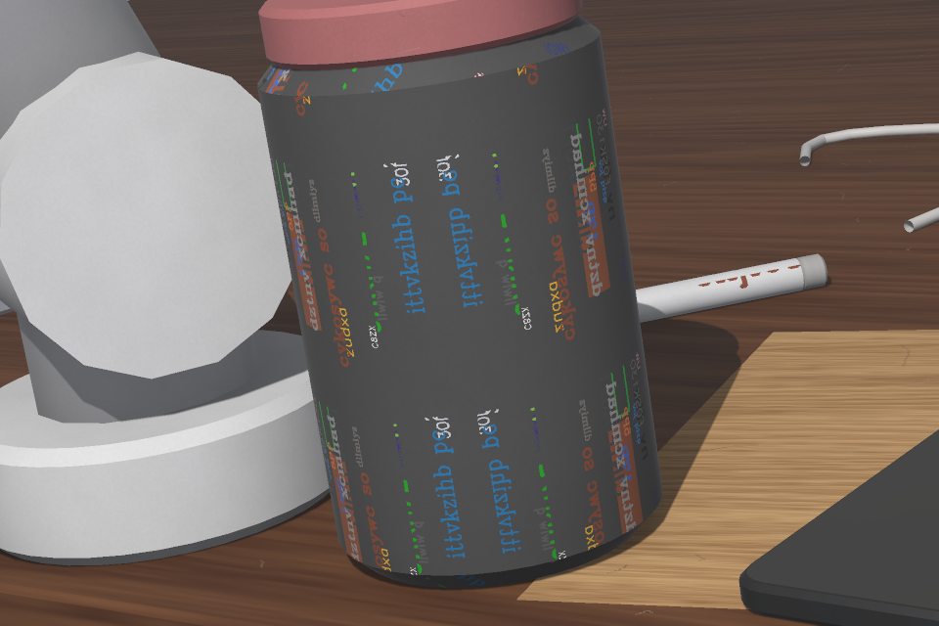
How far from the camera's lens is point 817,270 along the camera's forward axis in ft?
2.512

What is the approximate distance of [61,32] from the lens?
591 millimetres

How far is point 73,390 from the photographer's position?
24.52 inches

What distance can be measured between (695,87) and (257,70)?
0.408 metres

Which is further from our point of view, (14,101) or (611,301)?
(14,101)

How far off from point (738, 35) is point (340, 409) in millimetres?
818

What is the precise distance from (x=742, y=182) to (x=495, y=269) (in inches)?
17.17

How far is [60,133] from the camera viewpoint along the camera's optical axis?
0.580 metres

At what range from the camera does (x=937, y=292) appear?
744 mm

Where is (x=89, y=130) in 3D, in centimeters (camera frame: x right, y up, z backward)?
(-10.1, 4.8, -58.3)

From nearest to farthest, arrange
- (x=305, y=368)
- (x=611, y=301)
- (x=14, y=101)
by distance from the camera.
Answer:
(x=611, y=301) < (x=14, y=101) < (x=305, y=368)

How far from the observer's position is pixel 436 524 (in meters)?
0.546

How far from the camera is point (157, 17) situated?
1.887m

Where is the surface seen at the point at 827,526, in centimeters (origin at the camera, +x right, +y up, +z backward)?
(8.7, -5.2, -53.7)

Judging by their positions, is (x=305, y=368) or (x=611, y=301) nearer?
(x=611, y=301)

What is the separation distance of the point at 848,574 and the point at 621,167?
52.2cm

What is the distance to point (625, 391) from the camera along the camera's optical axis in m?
0.556

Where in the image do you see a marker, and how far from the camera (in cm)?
(731, 288), 76.1 cm
